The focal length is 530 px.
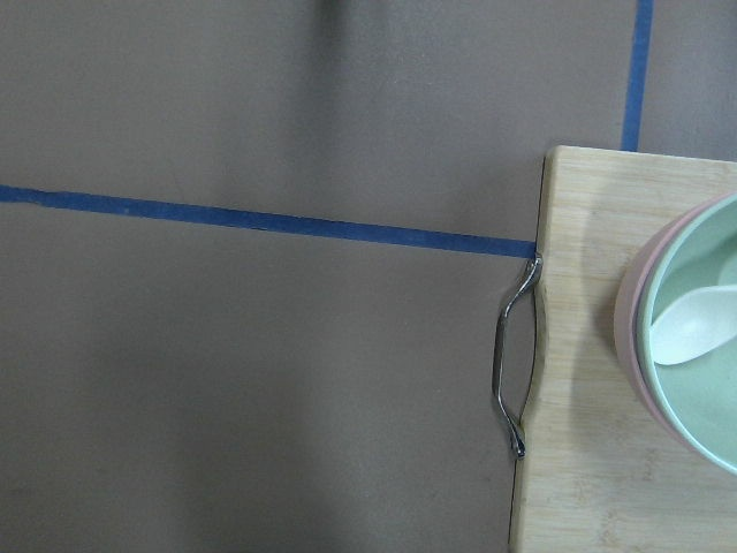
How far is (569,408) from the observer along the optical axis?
0.995ft

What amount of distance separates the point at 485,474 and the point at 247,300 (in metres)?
0.174

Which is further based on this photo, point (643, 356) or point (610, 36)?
point (610, 36)

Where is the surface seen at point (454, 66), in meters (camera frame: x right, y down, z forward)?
(0.049, -0.122, 0.311)

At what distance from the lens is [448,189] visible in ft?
1.024

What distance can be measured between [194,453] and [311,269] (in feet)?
0.417

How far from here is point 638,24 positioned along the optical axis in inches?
12.41

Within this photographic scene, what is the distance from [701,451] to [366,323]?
0.174 meters

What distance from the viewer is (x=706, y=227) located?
9.87 inches

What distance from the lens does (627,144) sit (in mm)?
316

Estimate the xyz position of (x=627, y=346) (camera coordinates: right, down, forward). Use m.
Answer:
(0.121, 0.034, 0.251)

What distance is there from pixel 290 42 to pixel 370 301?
0.514 ft

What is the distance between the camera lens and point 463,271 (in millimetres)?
313

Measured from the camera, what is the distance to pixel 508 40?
12.28 inches

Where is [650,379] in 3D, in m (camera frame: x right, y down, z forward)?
(0.123, 0.046, 0.235)

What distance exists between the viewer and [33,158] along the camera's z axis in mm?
302

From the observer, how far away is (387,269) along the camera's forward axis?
1.023ft

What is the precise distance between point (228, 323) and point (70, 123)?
145 mm

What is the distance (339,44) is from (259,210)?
0.106m

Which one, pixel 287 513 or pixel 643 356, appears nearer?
pixel 643 356
